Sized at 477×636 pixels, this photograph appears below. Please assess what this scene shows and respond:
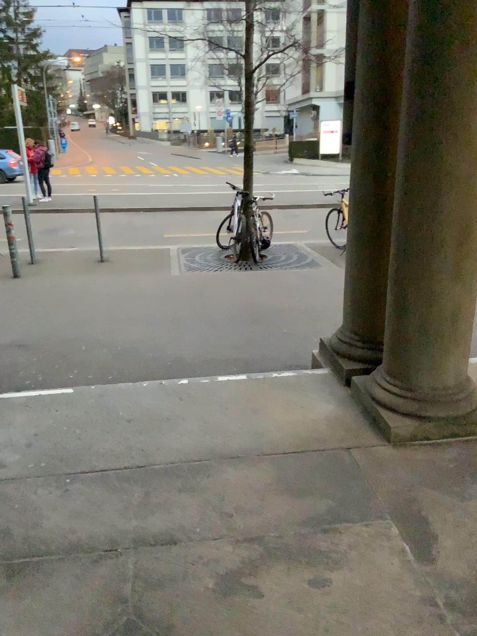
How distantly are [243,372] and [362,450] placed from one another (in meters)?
1.55

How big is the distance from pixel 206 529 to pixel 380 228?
1.96 metres

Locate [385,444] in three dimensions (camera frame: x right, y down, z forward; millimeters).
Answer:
(720, 652, 2572)

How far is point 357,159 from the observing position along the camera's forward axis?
3.00 meters

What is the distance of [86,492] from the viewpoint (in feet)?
7.39

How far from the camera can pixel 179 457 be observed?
250cm

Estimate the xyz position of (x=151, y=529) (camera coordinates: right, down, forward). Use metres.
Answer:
(-0.33, 0.84, 2.03)

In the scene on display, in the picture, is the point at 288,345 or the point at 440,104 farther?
the point at 288,345

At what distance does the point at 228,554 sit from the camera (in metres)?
1.90

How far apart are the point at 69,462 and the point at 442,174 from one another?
2.13 meters

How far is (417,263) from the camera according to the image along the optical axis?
2.48 meters

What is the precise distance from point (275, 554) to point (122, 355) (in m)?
2.60

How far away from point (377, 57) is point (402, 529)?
2.33 m

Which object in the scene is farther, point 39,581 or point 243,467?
point 243,467

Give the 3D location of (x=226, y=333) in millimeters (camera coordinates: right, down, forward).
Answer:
(-100, 193, 4652)

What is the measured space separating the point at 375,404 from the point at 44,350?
279 centimetres

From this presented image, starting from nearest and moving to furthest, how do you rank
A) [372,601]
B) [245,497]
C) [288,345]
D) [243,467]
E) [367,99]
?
[372,601] < [245,497] < [243,467] < [367,99] < [288,345]

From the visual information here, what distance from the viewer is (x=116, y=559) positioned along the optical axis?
6.18 feet

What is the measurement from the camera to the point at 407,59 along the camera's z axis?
2.29 m

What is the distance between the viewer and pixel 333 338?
11.1 feet

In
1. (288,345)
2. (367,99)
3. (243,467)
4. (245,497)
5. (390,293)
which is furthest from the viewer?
(288,345)

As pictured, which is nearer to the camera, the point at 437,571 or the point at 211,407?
the point at 437,571

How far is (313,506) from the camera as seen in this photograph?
214cm
